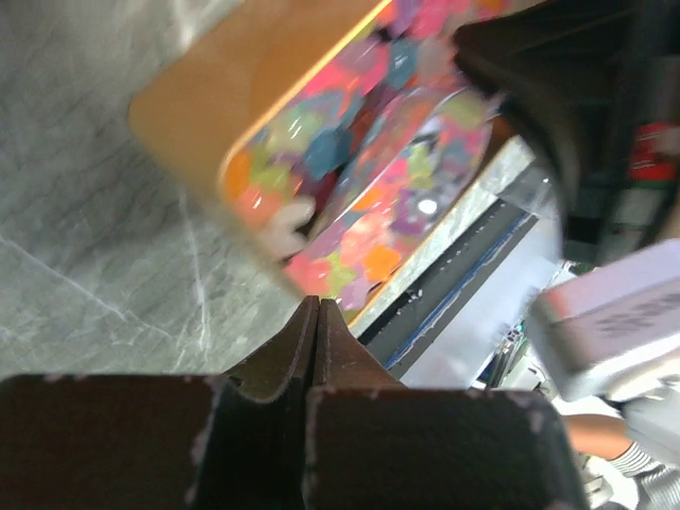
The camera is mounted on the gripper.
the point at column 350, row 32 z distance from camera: 11.2cm
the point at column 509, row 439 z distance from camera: 3.1cm
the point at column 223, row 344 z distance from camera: 21.2cm
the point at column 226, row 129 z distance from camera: 10.7cm
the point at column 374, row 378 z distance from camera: 7.9cm
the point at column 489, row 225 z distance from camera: 41.7cm
